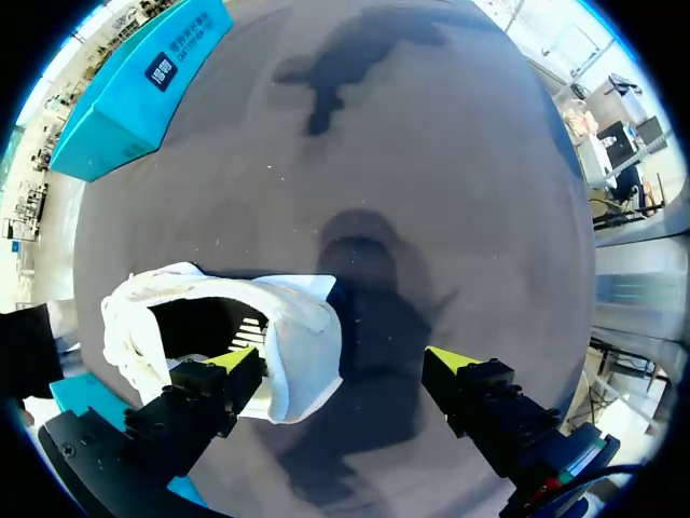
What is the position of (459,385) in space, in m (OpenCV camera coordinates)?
(0.041, 0.042, 0.064)

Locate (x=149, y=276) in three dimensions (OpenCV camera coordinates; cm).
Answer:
(-18.3, 1.1, 15.8)

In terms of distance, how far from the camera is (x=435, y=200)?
0.19m

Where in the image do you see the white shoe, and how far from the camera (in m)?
(291,355), 0.088 m

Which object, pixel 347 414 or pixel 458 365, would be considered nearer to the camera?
pixel 458 365

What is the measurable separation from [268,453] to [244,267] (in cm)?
21.9

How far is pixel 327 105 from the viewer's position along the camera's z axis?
0.20m

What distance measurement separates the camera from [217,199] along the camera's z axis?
0.666 ft

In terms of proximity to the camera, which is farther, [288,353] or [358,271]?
[358,271]

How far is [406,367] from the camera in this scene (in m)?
0.19

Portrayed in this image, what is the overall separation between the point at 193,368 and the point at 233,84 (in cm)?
33.5

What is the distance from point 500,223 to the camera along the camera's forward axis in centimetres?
18.9

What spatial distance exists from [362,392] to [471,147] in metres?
0.27

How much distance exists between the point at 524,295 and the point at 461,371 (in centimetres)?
19.1

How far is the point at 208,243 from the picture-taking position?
201mm

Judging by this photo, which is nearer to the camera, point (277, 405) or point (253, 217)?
point (277, 405)

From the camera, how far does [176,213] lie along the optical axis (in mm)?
205

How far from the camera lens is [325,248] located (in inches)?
7.71
